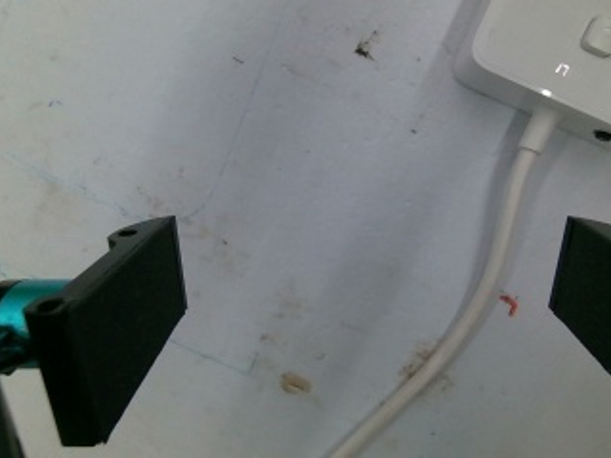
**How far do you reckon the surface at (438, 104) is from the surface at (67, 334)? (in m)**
0.170

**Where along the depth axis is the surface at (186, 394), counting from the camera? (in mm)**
220

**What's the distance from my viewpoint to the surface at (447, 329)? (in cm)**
19.6

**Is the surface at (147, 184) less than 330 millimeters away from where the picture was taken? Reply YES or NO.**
YES.

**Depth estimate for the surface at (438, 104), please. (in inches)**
7.2

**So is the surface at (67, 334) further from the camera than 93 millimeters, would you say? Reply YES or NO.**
NO.

